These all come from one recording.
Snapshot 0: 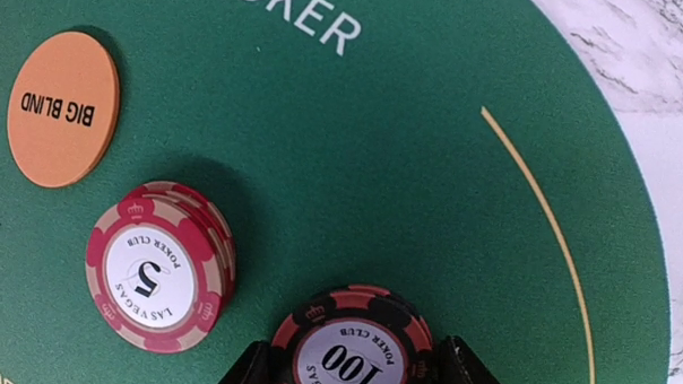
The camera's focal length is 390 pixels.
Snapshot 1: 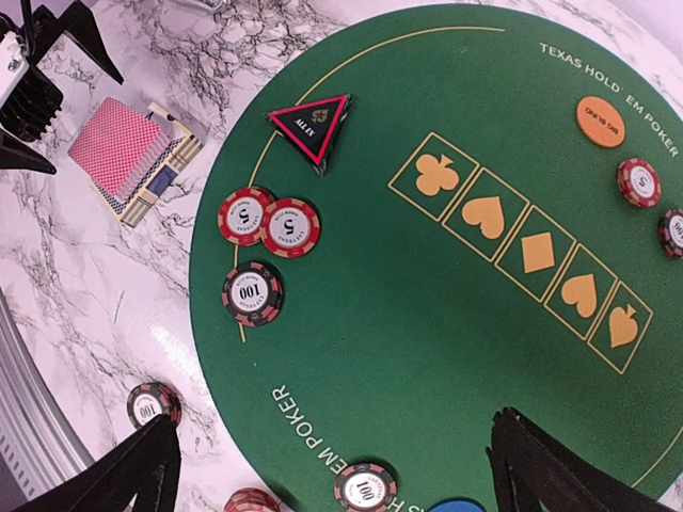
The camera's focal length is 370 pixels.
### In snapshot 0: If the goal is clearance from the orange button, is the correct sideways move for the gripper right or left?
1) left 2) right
2

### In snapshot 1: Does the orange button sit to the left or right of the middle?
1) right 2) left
1

